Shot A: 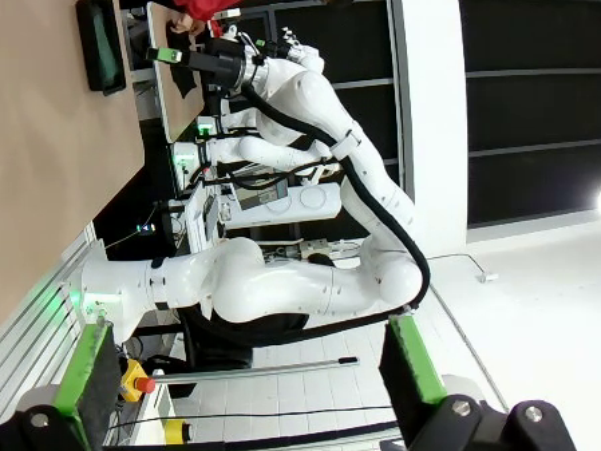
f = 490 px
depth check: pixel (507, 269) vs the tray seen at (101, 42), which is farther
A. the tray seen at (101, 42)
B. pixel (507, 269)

B

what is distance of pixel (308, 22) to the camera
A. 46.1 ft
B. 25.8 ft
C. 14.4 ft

C

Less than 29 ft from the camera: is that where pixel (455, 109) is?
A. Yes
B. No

A

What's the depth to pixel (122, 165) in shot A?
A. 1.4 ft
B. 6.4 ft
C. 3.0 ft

C

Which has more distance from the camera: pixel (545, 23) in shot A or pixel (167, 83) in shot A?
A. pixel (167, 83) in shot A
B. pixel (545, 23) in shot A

B

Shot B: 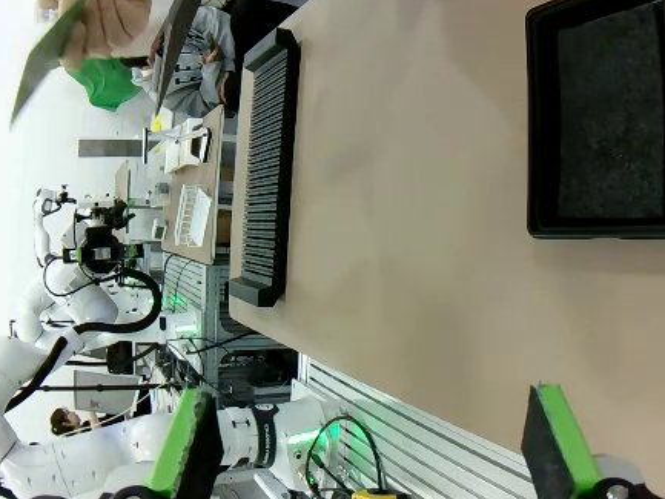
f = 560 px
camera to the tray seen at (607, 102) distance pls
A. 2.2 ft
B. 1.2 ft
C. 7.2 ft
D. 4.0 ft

B

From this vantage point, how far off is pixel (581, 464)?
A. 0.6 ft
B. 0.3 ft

B

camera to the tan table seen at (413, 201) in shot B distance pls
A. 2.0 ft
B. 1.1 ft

A

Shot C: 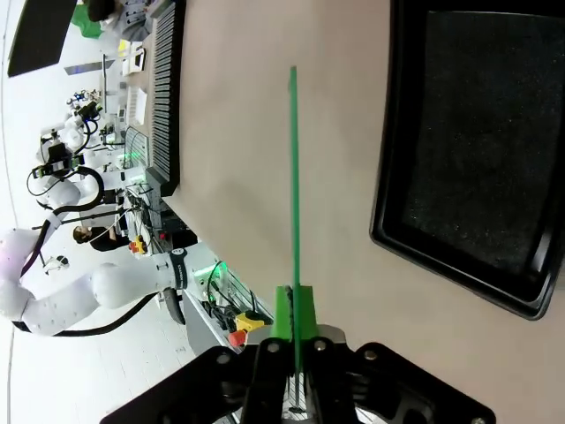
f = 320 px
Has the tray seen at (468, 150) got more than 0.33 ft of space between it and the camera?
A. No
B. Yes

B

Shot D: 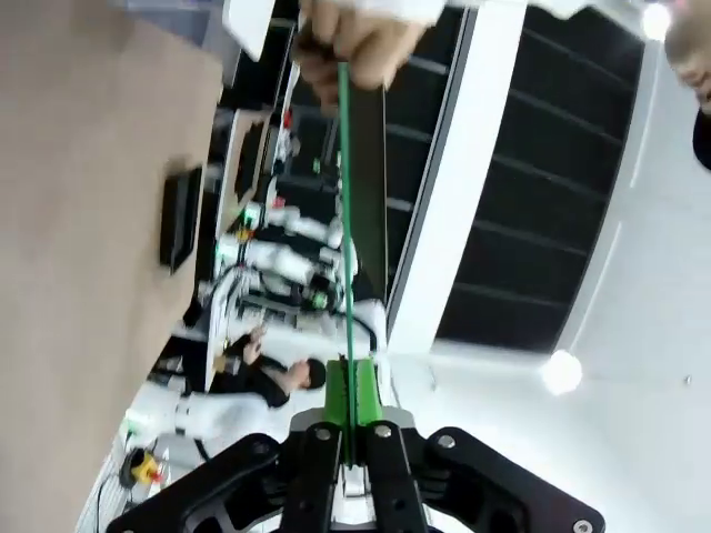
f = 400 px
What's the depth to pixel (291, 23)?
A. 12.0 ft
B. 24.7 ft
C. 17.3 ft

A

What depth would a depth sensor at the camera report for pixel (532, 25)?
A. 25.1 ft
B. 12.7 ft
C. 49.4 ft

B

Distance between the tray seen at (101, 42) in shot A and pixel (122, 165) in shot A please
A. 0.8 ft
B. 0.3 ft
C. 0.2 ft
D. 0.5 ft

A

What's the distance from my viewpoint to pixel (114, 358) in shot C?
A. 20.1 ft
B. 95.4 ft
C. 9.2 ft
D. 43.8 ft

C

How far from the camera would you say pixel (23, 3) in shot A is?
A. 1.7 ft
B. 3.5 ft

A

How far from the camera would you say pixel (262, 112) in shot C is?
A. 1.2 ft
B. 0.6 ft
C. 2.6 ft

A

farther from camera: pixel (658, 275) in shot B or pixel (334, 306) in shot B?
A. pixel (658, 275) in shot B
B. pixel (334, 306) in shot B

B

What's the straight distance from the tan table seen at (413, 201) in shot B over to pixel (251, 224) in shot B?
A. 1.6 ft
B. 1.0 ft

A

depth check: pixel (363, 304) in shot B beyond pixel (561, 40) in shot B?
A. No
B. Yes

B

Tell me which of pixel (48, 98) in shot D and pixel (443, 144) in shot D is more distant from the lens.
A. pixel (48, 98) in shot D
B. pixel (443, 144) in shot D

B

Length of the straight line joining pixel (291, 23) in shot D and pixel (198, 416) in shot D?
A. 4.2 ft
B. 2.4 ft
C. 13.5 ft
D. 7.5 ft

C

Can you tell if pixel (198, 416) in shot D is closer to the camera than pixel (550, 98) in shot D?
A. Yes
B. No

A

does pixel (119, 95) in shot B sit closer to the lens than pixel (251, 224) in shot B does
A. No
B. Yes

A

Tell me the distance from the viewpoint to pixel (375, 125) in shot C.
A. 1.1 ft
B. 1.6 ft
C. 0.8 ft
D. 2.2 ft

C

